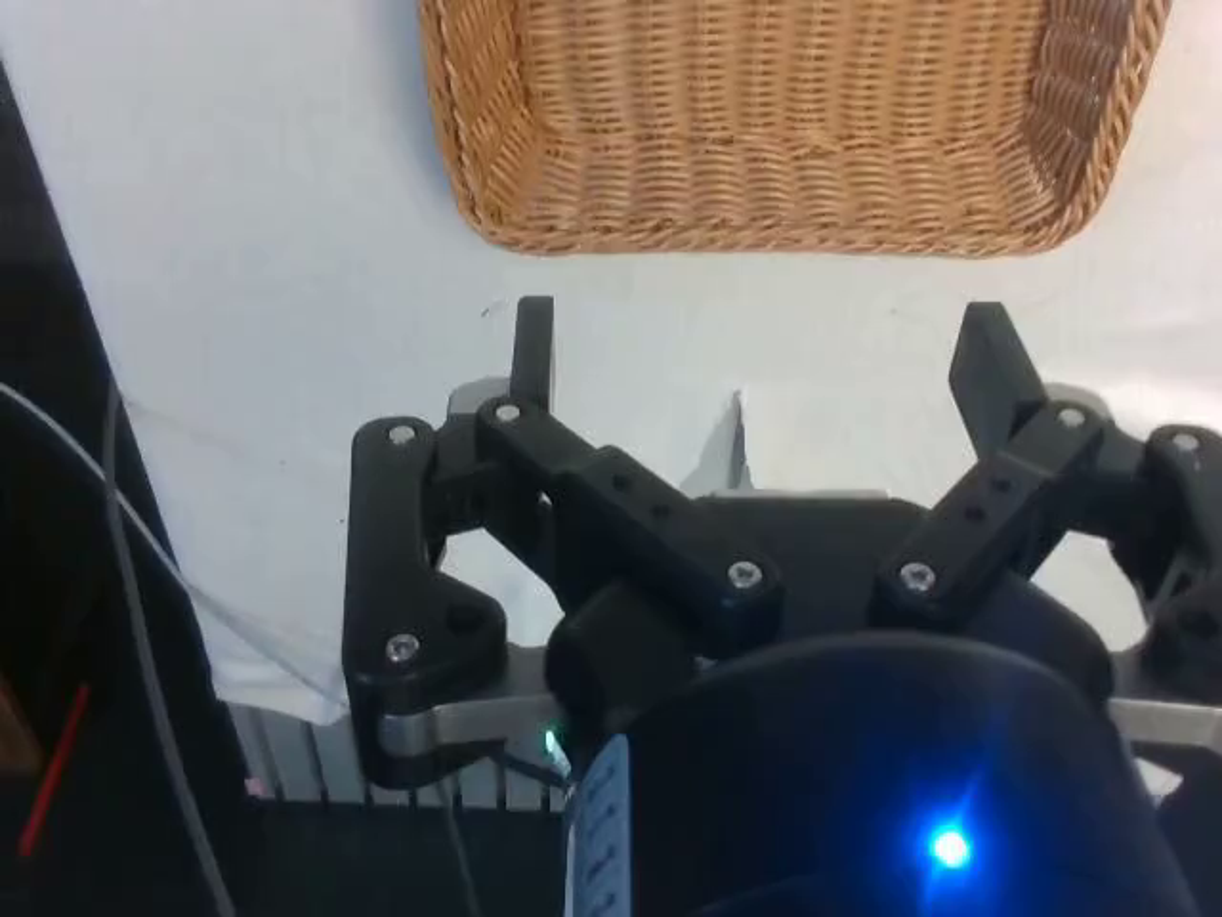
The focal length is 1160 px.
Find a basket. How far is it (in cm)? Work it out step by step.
Pixel: (783, 125)
Edge pixels: (436, 128), (1129, 128)
Size in the image = 1129 - 436 = 693 px
True size ~ 30.1 cm
Distance = focal length * true size / size in the image = 1160 * 30.1 / 693 = 50.4 cm
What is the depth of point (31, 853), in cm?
137.7
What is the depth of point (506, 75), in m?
0.534
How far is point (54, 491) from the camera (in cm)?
137.4
